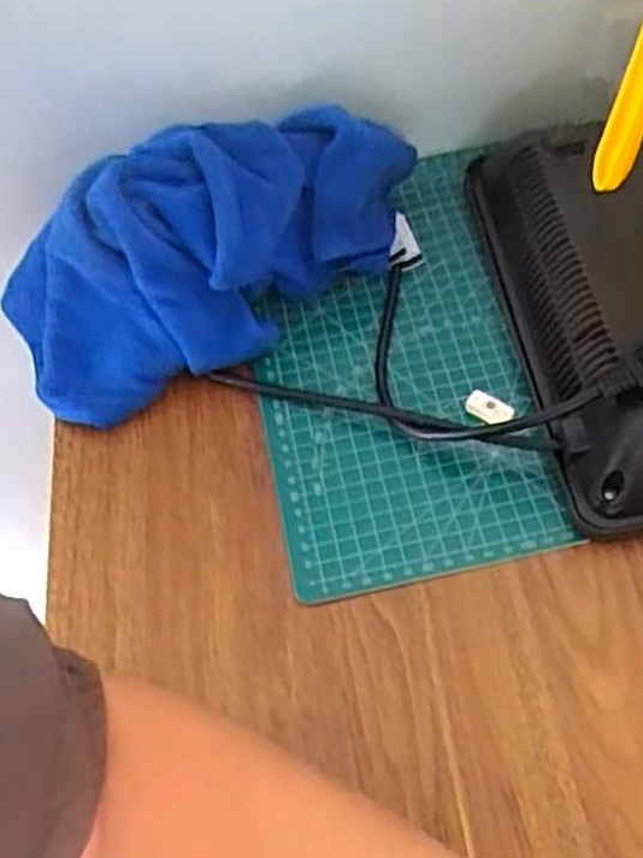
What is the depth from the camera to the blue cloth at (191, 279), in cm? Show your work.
Edges: (19, 334), (413, 147)
Actual size across the view ≈ 23.6 cm
Size in the image = sqrt((413 - 19)^2 + (334 - 147)^2) = 436 px
Focal length ≈ 860 px
Distance = focal length * actual size / size in the image = 860 * 23.6 / 436 = 46.6 cm
